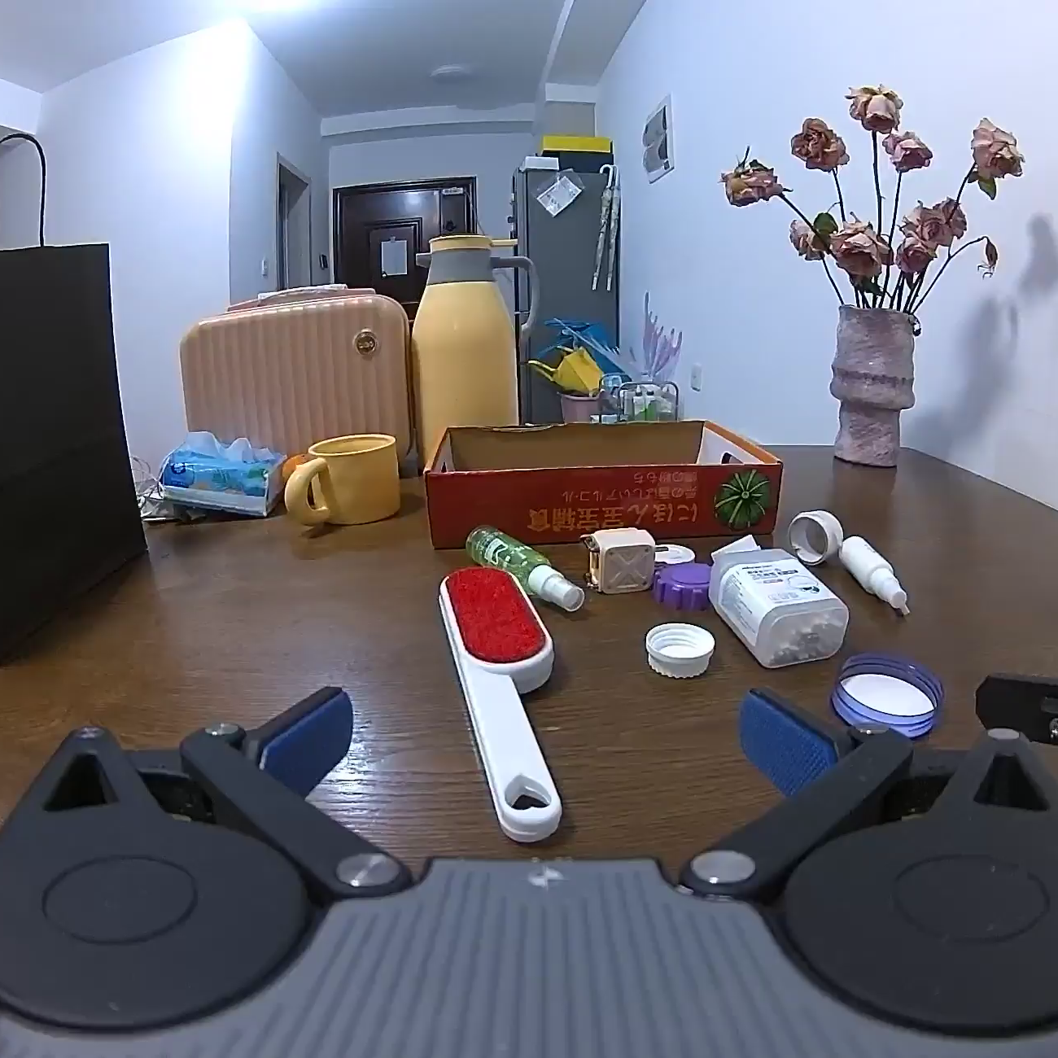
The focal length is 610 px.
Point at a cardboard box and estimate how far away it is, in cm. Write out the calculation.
Position in the image: (670, 479)
Opposite edges: (426, 488), (780, 475)
Size in the image = √((780 - 426)² + (488 - 475)²) = 354 px
Physical size ≈ 32.1 cm
Depth = focal length × physical size / size in the image = 610 × 32.1 / 354 = 55.3 cm
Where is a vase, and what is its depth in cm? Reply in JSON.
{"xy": [873, 339], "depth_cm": 75.3}
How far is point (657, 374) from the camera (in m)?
2.601
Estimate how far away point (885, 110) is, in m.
0.537
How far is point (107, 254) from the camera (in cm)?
43.3
